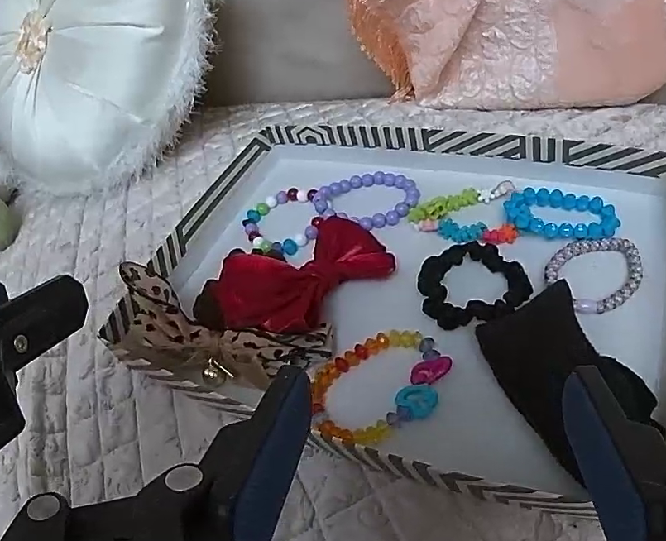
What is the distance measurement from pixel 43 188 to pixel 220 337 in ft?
1.343

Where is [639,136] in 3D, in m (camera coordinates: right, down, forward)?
(0.240, -0.107, 0.342)

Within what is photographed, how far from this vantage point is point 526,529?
0.193 metres

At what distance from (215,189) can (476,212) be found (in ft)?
0.650

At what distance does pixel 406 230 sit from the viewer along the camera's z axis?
0.339m

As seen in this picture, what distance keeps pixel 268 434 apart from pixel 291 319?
0.188m

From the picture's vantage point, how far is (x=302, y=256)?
35.2 cm

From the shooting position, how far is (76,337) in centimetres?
37.6

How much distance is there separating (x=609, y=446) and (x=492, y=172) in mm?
294

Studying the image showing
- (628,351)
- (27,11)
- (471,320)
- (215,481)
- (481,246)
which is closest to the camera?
(215,481)

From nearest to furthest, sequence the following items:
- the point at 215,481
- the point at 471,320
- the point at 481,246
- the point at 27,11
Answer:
the point at 215,481, the point at 471,320, the point at 481,246, the point at 27,11

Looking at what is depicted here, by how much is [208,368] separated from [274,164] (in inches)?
8.18

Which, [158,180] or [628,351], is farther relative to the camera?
[158,180]

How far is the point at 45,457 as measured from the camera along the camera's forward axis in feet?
0.972

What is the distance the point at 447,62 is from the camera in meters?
0.426

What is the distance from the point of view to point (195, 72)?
0.453 meters

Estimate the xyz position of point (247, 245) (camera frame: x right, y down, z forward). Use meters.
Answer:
(-0.065, -0.018, 0.383)

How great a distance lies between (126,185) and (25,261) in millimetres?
146

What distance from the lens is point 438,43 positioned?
0.408 metres

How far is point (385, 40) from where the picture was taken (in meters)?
0.438

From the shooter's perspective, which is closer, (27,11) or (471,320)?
(471,320)

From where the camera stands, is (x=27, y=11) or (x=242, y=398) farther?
(x=27, y=11)

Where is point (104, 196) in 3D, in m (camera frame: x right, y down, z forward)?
(-0.255, -0.077, 0.521)
